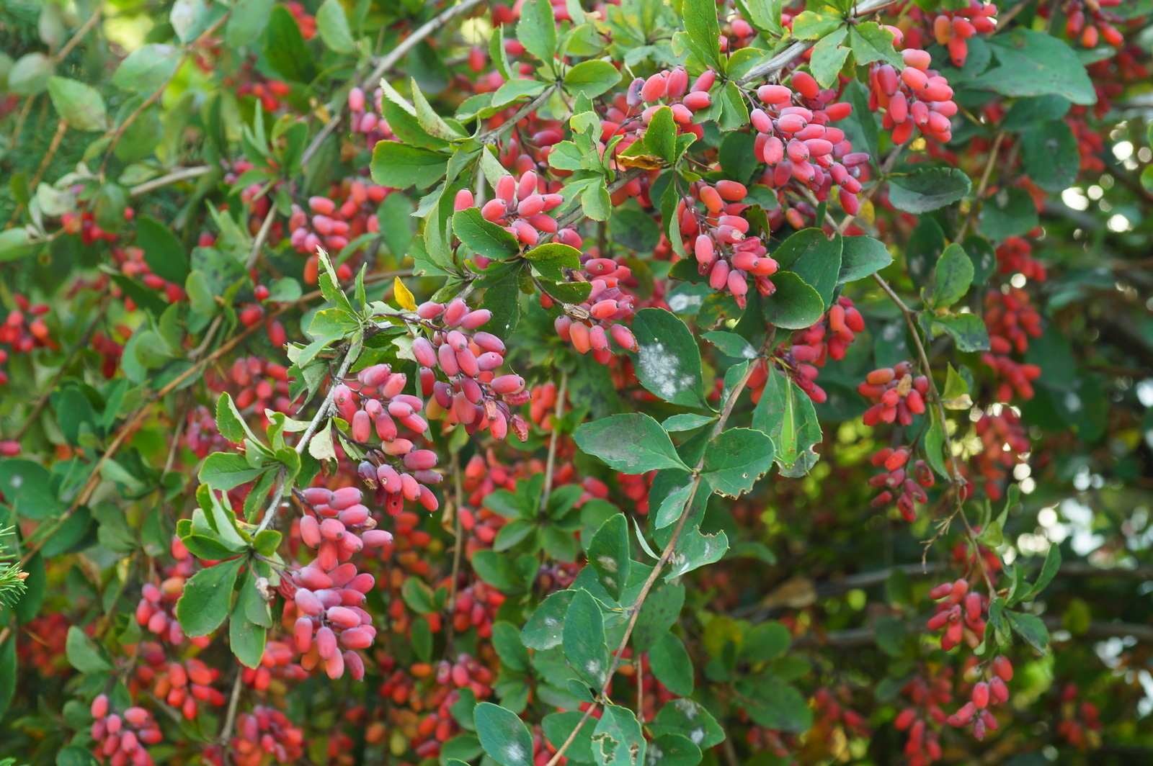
(1) which of the leaf with white spot at pixel 586,639 and the branch at pixel 168,180 does the camera see from farther away
Solution: I'd go with the branch.
(2) the drooping berry bunch at pixel 334,582 broader than 2in
Solution: nope
(3) What's farther from the viewpoint: the drooping berry bunch at pixel 334,582 or the green leaf at pixel 1035,68?
Solution: That would be the green leaf.
(4) Estimate the camera's range to the thin twig at pixel 305,441. In inches, please. Roughly is fine.
Solution: It's roughly 15in from the lens.
(5) I need the length of the drooping berry bunch at pixel 334,582. In inches, please. Roughly is fine.
Solution: My estimate is 2in.
